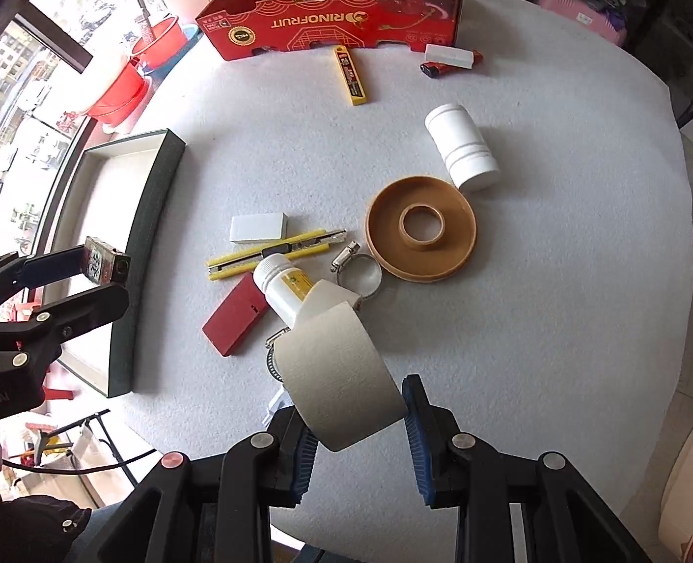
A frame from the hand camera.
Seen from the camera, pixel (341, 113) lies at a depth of 25.9 centimetres.
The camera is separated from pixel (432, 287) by 22.2 centimetres.
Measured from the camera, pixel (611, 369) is 18.2 centimetres away.
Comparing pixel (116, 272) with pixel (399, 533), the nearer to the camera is pixel (116, 272).
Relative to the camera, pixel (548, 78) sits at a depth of 23.1 centimetres.
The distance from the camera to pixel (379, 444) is 21.0 centimetres.
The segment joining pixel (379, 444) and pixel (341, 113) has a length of 29.3 centimetres.
